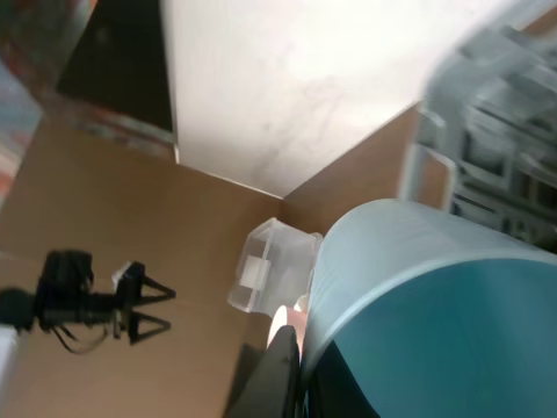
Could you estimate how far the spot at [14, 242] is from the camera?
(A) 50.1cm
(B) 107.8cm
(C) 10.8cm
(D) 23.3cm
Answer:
B
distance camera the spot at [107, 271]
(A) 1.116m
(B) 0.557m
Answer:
A
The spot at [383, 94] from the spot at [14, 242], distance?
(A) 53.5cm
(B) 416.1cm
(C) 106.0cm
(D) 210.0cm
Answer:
C
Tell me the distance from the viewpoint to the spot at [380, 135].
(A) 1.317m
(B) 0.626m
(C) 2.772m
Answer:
B
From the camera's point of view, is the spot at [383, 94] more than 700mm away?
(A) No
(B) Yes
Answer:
A
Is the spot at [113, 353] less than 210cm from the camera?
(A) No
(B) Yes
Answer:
B
